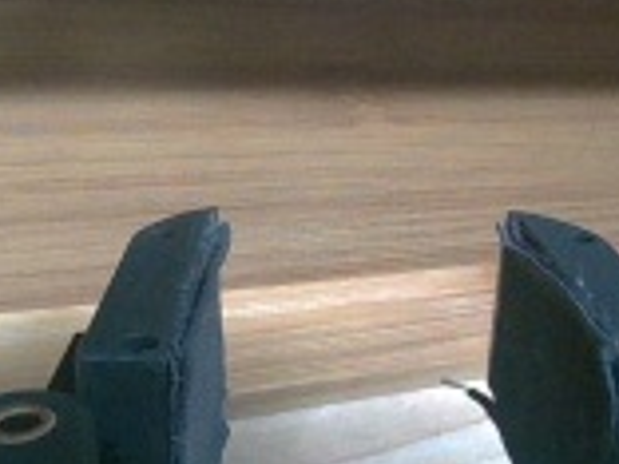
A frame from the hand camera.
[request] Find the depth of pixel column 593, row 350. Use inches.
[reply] Roughly 3.1 in.
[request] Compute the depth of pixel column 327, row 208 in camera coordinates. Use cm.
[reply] Looks like 17.5 cm.
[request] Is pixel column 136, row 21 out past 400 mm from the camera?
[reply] nope
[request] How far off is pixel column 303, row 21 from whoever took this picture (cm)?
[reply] It's roughly 21.2 cm from the lens.
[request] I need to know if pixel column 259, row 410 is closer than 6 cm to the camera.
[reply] nope
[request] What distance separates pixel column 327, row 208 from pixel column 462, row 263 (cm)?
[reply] Just about 3.0 cm.
